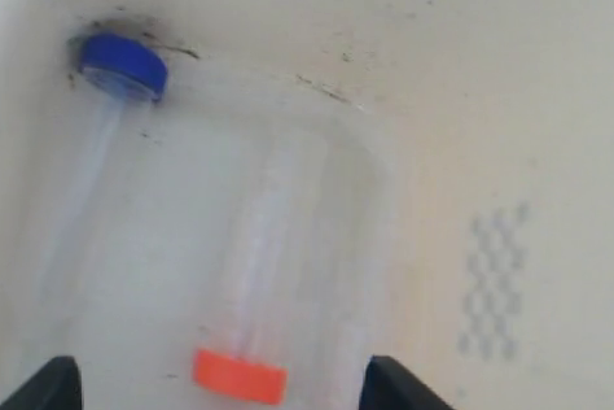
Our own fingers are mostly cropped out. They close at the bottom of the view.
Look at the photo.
Q: lateral delta fingertips to the orange-red cap @ column 227, row 375
A: Right: 0.002 metres.
Q: What's the along-axis gap between the gripper tips and the orange-red cap @ column 227, row 375?
A: 0.112 metres.
